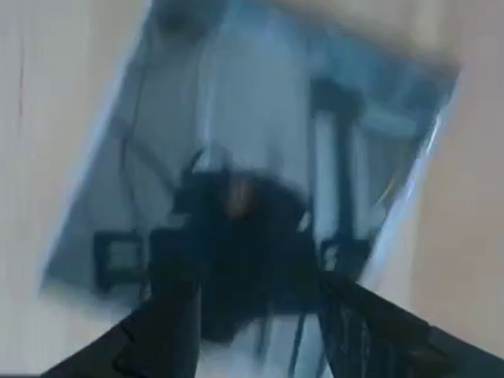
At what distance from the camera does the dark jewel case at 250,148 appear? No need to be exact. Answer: It's about 167 mm away.
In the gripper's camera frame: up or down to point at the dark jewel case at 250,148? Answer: Up, in the camera frame.
